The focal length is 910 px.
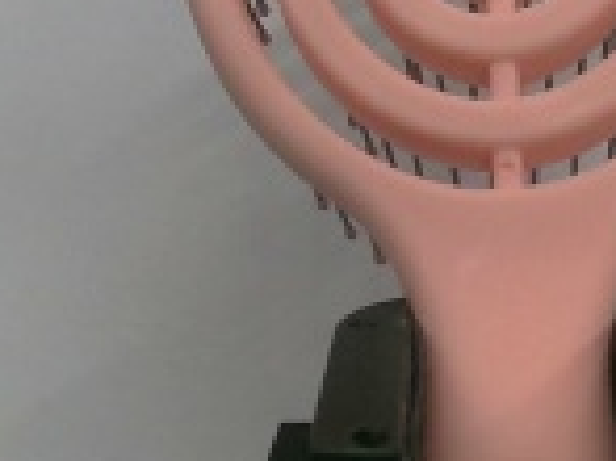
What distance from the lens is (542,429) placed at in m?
0.08

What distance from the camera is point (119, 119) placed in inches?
7.49

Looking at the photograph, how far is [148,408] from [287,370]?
0.080 feet

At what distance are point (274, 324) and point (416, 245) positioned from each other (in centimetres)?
8.5

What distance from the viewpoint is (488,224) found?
81mm

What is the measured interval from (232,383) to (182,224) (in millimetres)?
34

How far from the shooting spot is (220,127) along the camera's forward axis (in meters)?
0.19

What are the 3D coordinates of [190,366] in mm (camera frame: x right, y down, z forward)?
(-20, 24, 161)

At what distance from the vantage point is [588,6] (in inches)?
3.27

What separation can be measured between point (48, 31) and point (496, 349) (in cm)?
15.2

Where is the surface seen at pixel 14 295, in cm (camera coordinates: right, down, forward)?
(-5.3, 1.2, 17.3)

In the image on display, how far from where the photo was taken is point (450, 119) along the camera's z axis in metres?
0.08

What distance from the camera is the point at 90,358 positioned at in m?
0.17

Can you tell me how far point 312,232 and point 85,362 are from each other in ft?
0.15

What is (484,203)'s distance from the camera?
0.08m

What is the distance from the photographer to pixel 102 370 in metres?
0.16

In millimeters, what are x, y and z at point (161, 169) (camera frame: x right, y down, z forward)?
(-28, -11, 183)
